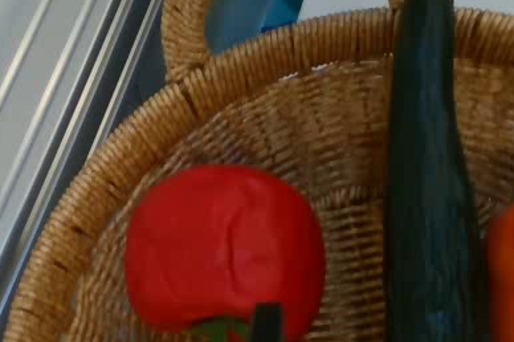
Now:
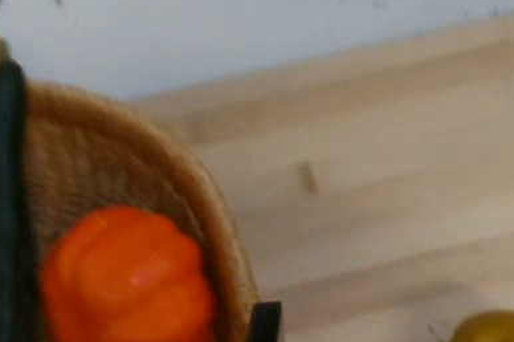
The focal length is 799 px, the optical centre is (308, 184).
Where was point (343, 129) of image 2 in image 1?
out of view
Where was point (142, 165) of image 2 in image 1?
out of view
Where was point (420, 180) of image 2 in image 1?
out of view
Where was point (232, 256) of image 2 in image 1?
out of view
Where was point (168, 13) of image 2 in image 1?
out of view
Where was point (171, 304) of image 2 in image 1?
out of view
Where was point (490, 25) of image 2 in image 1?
out of view
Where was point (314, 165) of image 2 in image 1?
out of view
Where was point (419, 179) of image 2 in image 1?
out of view
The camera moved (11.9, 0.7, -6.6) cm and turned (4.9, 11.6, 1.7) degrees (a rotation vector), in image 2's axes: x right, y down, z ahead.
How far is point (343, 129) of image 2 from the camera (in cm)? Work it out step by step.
Match in image 1: out of view, so can't triangulate
Depth by eye: about 44.2 cm
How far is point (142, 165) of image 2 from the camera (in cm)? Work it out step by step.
Match in image 1: out of view, so can't triangulate
Depth by eye: about 37.9 cm
